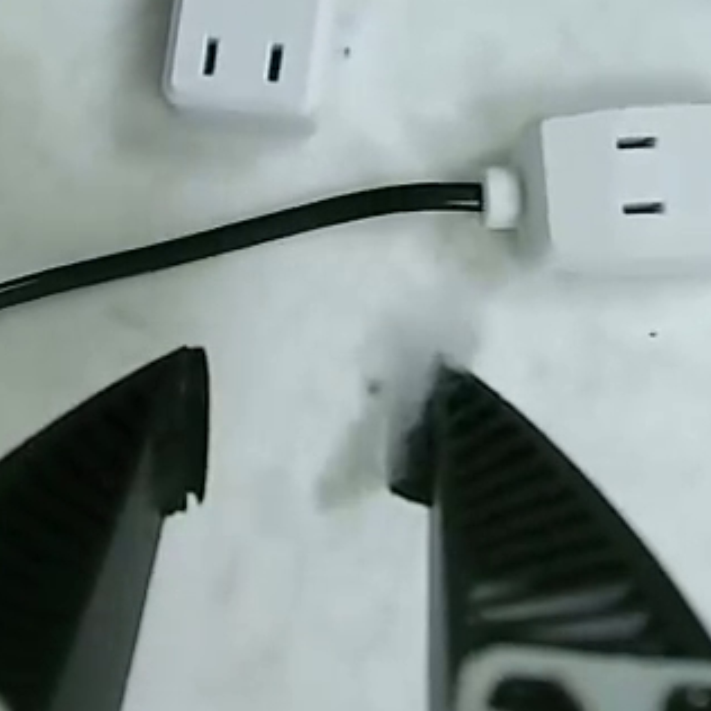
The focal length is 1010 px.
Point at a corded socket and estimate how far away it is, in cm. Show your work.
Position in the image: (664, 187)
Opposite edges: (643, 107), (652, 273)
Size in the image = √((652 − 643)² + (273 − 107)²) = 166 px
Physical size ≈ 2.9 cm
Distance = focal length × physical size ÷ size in the image = 1010 × 2.9 ÷ 166 = 17.6 cm
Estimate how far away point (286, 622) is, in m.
0.183
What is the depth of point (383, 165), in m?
0.199
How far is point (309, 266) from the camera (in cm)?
19.5
